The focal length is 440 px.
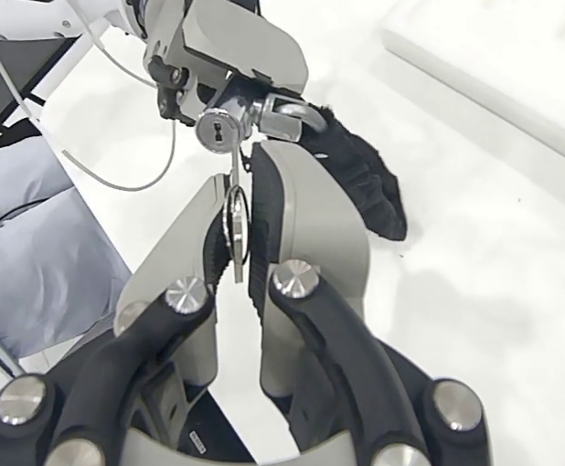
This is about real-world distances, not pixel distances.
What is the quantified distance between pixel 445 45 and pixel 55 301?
0.68 metres

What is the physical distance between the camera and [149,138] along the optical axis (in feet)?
1.85

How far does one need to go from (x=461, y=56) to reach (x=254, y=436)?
41.4cm

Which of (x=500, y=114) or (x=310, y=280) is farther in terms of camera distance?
(x=500, y=114)

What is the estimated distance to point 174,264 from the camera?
99mm

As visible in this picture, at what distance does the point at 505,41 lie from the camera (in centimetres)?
39.4

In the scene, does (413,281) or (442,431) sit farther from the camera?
(413,281)

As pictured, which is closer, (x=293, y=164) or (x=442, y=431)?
(x=442, y=431)

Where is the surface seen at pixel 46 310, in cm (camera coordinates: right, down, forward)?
(-39.9, 13.0, 70.7)

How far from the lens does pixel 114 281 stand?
748 mm

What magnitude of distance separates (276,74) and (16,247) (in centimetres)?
66.3

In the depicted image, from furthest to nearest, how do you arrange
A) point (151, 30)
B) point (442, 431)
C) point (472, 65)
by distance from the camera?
point (472, 65)
point (151, 30)
point (442, 431)

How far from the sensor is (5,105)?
99.9 cm

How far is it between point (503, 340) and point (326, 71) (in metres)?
0.32

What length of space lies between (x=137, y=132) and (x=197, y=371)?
21.31 inches

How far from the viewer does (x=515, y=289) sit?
38.9cm

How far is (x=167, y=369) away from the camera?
82 millimetres

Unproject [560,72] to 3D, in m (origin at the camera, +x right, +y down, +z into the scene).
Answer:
(0.240, -0.138, 0.374)

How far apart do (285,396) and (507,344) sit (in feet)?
1.14

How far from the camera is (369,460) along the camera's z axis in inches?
2.63

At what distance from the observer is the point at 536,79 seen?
14.92 inches

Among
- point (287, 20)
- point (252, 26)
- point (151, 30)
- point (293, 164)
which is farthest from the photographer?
point (287, 20)

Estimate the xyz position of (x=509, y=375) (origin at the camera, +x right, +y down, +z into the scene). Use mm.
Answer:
(182, 117, 379)
